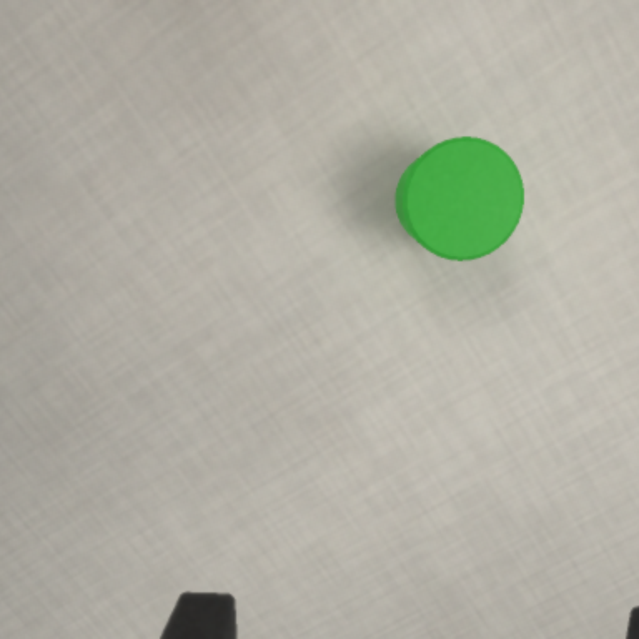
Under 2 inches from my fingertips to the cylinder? No.
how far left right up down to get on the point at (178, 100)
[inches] 3.3 inches left / 3.9 inches up.
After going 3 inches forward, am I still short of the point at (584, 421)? Yes.
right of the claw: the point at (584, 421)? Yes.
